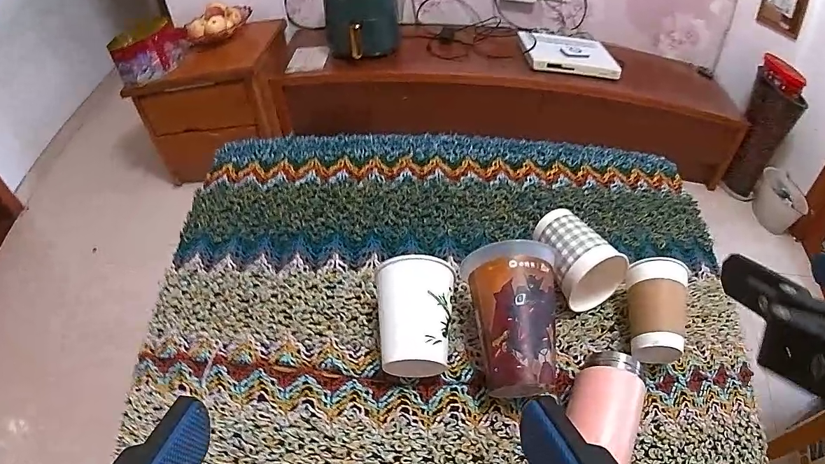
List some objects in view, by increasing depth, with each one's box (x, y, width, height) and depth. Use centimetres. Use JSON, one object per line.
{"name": "brown and white cup", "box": [626, 257, 63, 107], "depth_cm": 32.0}
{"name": "brown patterned plastic cup", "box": [460, 240, 98, 158], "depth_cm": 32.2}
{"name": "white paper cup", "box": [375, 255, 80, 123], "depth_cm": 33.7}
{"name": "checkered paper cup", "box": [533, 209, 96, 103], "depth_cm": 33.9}
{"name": "wooden TV cabinet", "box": [271, 29, 477, 160], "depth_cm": 108.0}
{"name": "fruit bowl", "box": [186, 3, 66, 44], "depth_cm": 118.6}

